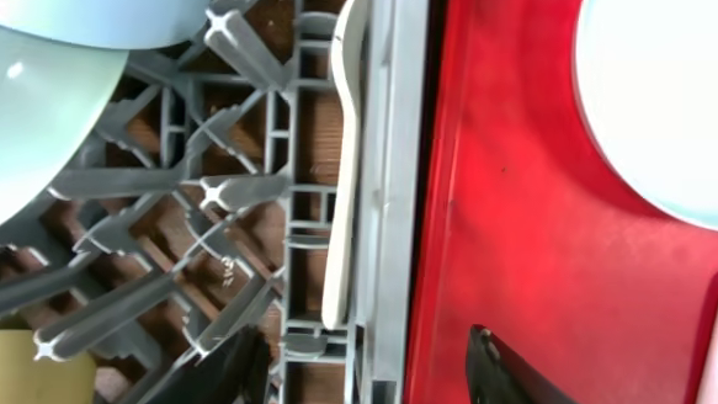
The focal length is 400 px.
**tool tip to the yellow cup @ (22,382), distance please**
14.7 cm

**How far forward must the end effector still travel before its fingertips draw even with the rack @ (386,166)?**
4.1 cm

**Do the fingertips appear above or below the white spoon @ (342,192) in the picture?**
below

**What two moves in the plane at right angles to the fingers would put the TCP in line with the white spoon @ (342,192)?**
left: 0.9 cm and up: 0.3 cm

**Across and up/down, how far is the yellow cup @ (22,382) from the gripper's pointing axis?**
left: 13.2 cm and down: 5.6 cm

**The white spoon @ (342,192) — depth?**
16.6 cm

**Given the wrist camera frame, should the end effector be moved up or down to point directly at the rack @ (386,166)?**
up

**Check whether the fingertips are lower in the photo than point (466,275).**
yes

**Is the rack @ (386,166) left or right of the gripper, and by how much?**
right: 0.6 cm

